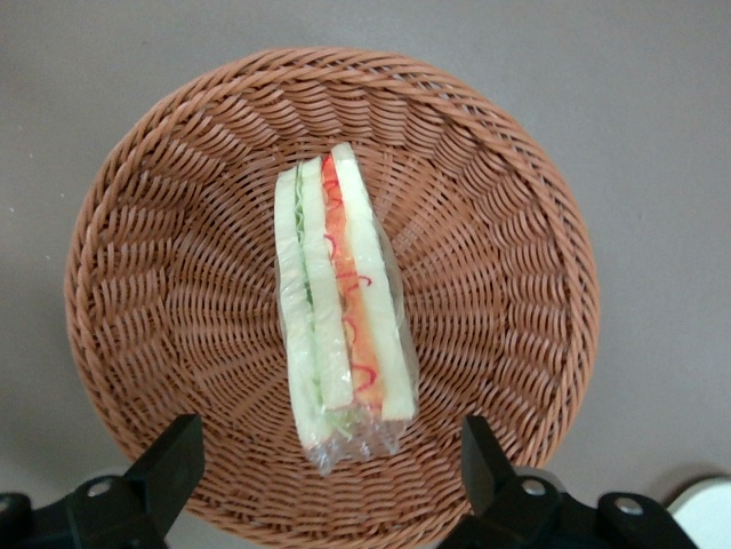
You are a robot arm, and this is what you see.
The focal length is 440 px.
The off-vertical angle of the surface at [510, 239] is 27 degrees.
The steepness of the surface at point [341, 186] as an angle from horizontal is 40 degrees.
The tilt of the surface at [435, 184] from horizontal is 5 degrees.
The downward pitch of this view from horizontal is 77 degrees.
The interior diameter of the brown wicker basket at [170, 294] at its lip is 27.0 cm.
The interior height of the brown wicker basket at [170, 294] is 4.5 cm.
